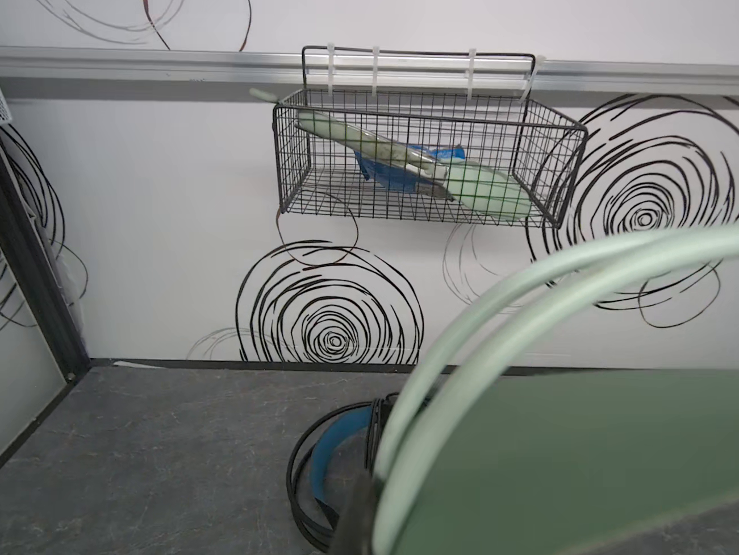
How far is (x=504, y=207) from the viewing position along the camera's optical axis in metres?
0.34

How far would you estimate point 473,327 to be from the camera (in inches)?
3.14

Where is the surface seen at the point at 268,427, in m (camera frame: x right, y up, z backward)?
(-0.137, -0.192, -0.535)

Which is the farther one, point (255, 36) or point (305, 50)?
point (255, 36)

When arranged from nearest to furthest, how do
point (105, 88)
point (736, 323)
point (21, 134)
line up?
point (105, 88), point (21, 134), point (736, 323)

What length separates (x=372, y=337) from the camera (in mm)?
654

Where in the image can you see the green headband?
(523, 301)

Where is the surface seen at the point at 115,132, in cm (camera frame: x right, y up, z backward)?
(-34.0, 18.3, -52.4)

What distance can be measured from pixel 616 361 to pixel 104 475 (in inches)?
30.29

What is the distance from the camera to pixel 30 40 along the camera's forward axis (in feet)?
1.54

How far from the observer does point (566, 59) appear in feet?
1.36

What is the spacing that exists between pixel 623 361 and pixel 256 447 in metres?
0.61

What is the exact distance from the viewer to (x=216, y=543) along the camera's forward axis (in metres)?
0.41

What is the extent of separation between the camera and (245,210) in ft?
1.86

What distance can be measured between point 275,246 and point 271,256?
18 mm

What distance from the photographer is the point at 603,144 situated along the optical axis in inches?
19.34

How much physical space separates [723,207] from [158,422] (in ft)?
2.77

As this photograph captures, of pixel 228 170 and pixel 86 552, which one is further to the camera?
pixel 228 170
